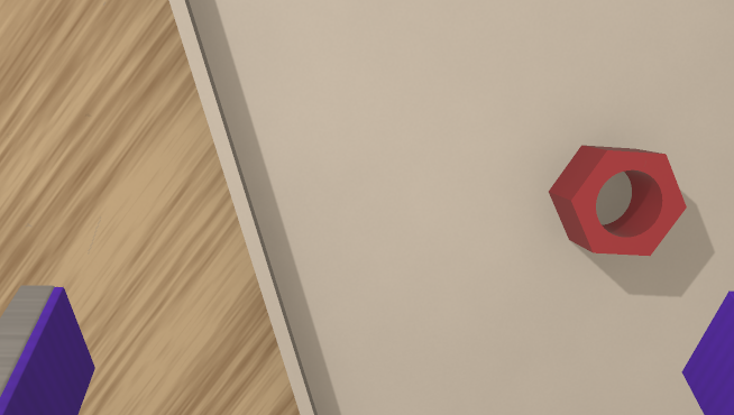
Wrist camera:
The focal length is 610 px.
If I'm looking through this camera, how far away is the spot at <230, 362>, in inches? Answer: about 6.6 in
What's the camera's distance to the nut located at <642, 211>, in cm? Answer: about 16.3 cm
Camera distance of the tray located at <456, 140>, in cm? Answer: about 16.0 cm
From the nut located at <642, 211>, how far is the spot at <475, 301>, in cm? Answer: about 4.9 cm
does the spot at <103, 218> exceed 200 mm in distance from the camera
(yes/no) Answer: no
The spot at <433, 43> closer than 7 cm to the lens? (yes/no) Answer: no
